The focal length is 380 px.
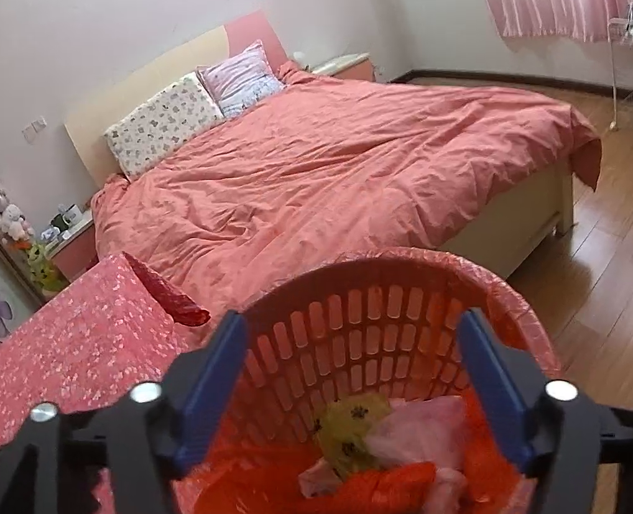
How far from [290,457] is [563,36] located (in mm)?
2455

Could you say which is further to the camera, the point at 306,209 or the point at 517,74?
the point at 517,74

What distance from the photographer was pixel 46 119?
73.95 inches

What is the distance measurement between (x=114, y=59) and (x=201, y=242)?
5.896ft

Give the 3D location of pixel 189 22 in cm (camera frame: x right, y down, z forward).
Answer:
(-87.7, -150.8, 207.2)

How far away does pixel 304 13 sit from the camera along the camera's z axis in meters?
2.396

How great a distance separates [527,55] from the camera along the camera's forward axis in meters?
1.950

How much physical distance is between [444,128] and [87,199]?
2.262 metres

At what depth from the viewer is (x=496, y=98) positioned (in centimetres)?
98.3

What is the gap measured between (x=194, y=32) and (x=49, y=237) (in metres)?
1.601

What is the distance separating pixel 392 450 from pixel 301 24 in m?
2.815

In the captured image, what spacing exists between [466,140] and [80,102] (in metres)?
2.283

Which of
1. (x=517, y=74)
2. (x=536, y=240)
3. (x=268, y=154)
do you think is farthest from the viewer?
(x=517, y=74)

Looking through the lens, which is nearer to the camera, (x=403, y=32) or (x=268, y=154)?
(x=268, y=154)

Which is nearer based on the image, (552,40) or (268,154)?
(268,154)

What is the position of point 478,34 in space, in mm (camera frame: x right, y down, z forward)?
(1111, -1550, 2170)

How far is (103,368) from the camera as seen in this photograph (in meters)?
0.331

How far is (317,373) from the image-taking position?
388 mm

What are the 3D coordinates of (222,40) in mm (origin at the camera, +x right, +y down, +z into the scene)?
(-647, -1385, 2148)

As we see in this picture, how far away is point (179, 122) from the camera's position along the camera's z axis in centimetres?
203.8

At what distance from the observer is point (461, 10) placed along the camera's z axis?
214.1 centimetres

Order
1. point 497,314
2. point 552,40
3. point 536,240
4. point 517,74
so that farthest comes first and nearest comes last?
1. point 517,74
2. point 552,40
3. point 536,240
4. point 497,314

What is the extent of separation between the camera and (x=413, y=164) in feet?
2.906
